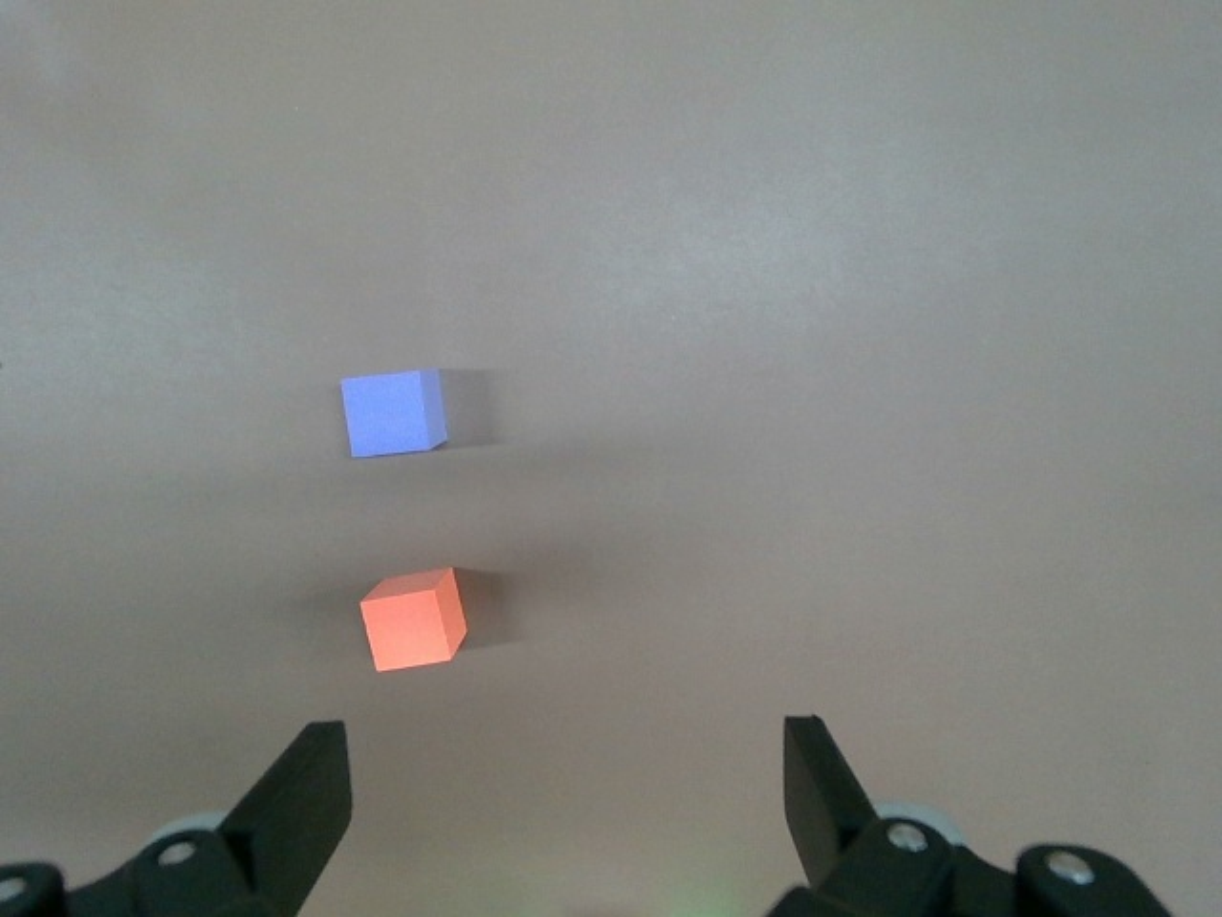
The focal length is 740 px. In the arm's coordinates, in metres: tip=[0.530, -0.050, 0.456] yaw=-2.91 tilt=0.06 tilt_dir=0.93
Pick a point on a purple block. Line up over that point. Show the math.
Purple block: pixel (390, 411)
Where the gripper would land: (621, 449)
Error right in the image ≈ -0.170 m
Error up in the image ≈ 0.039 m
Image right, in the arm's axes = (cos(yaw), sin(yaw)) = (cos(-2.91), sin(-2.91)) = (-0.973, -0.230)
Image up, in the arm's axes = (-sin(yaw), cos(yaw)) = (0.230, -0.973)
Move = error right * image right + error up * image up = -0.170 * (-0.973, -0.230) + 0.039 * (0.230, -0.973) = (0.174, 0.001) m
Target = tip + move = (0.530, -0.050) + (0.174, 0.001) = (0.704, -0.049) m
Length of the move = sqrt(0.174^2 + 0.001^2) = 0.174 m
Already lined up (within 0.02 m)? 0.174 >= 0.02, so no
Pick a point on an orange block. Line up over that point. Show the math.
Orange block: pixel (413, 616)
Where the gripper would land: (621, 449)
Error right in the image ≈ -0.164 m
Error up in the image ≈ -0.123 m
Image right, in the arm's axes = (cos(yaw), sin(yaw)) = (cos(-2.91), sin(-2.91)) = (-0.973, -0.230)
Image up, in the arm's axes = (-sin(yaw), cos(yaw)) = (0.230, -0.973)
Move = error right * image right + error up * image up = -0.164 * (-0.973, -0.230) + (-0.123) * (0.230, -0.973) = (0.131, 0.157) m
Target = tip + move = (0.530, -0.050) + (0.131, 0.157) = (0.661, 0.107) m
Length of the move = sqrt(0.131^2 + 0.157^2) = 0.204 m
Already lined up (within 0.02 m)? 0.204 >= 0.02, so no
